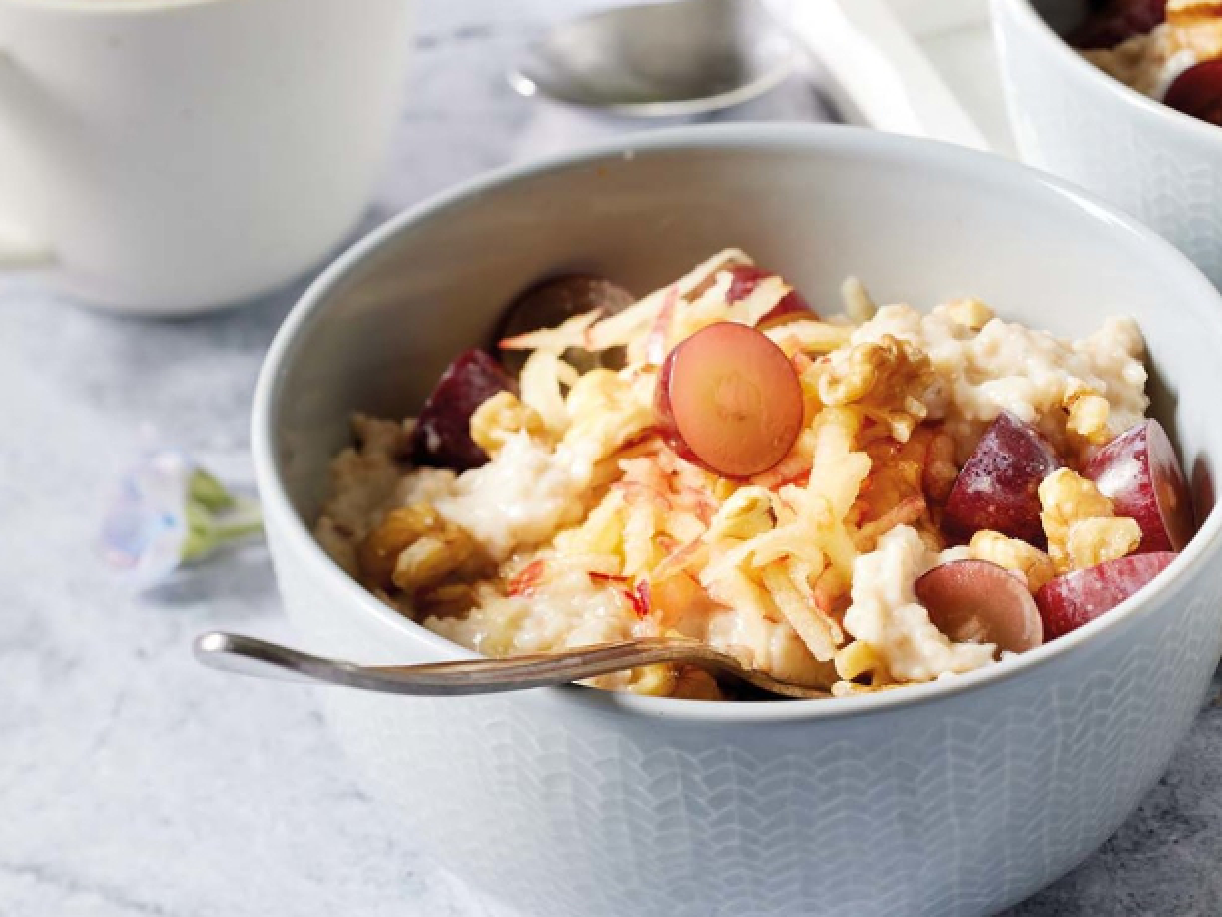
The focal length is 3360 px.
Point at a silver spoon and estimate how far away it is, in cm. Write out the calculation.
Position in the image: (478, 670)
Opposite edges: (192, 652), (827, 694)
Apparent size = √((827 − 192)² + (694 − 652)²) = 636 px
True size ≈ 8.5 cm
Depth = focal length × true size / apparent size = 3360 × 8.5 / 636 = 44.9 cm
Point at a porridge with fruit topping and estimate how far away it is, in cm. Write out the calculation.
Position in the image: (763, 482)
Opposite edges: (336, 490), (1185, 482)
Apparent size = √((1185 − 336)² + (490 − 482)²) = 849 px
True size ≈ 13.3 cm
Depth = focal length × true size / apparent size = 3360 × 13.3 / 849 = 52.6 cm
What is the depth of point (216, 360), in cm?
66.0
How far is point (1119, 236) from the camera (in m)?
0.55
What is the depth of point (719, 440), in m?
0.53
